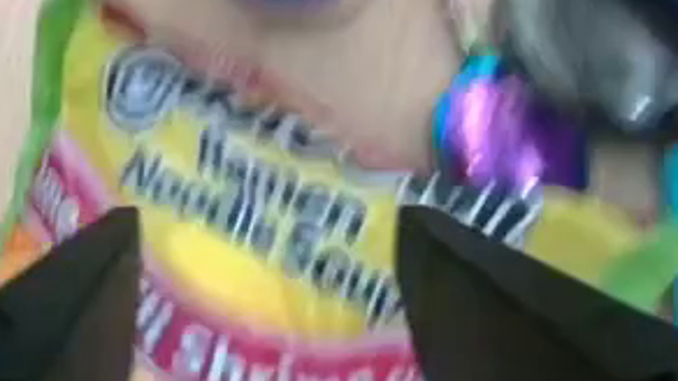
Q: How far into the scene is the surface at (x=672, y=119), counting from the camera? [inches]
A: Seen from the camera, the surface at (x=672, y=119) lies at a depth of 6.2 inches.
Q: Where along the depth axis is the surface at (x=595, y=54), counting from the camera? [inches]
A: The estimated depth of the surface at (x=595, y=54) from the camera is 6.4 inches.
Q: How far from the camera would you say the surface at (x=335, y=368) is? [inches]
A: The estimated depth of the surface at (x=335, y=368) from the camera is 5.7 inches.
